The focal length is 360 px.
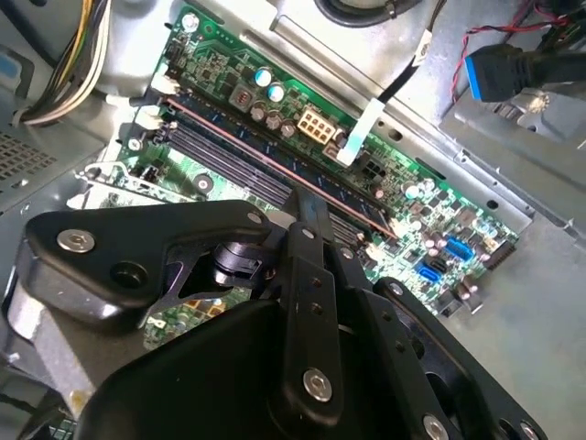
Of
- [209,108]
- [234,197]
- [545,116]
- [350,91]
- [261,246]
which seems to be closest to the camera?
[261,246]

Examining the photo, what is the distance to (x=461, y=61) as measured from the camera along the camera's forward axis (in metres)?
0.191

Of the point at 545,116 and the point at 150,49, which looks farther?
the point at 150,49

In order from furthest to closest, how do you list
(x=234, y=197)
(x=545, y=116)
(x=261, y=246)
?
(x=234, y=197), (x=545, y=116), (x=261, y=246)

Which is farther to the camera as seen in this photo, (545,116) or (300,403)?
(545,116)

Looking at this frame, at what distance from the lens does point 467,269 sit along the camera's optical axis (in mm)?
249

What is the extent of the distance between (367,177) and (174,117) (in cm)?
11.0

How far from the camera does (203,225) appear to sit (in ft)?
0.314

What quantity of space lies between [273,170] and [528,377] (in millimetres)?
182

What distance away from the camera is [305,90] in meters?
0.191

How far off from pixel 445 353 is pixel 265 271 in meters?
0.055

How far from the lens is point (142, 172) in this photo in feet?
0.688

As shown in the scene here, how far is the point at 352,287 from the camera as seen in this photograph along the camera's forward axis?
10.3 cm

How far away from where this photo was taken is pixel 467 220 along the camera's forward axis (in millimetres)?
228

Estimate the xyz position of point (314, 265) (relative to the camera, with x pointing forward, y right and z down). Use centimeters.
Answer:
(10.0, 0.6, 1.3)

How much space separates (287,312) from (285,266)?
24mm

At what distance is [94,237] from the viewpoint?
73mm

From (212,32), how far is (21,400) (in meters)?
0.237

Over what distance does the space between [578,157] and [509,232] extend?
0.129 metres

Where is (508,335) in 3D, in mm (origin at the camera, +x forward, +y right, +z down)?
(217, 131, 70)

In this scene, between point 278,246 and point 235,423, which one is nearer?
point 235,423

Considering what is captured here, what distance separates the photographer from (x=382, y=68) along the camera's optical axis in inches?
7.88

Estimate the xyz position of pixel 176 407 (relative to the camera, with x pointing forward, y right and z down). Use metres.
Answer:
(0.056, -0.018, 0.029)
